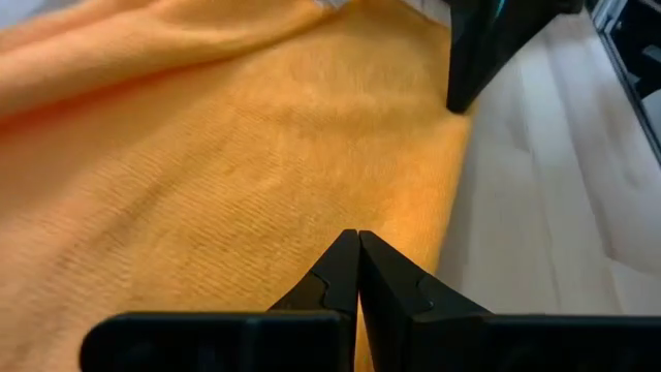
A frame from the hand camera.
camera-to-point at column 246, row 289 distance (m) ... 0.114
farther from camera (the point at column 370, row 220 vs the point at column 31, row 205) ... point at column 370, row 220
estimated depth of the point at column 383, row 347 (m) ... 0.074
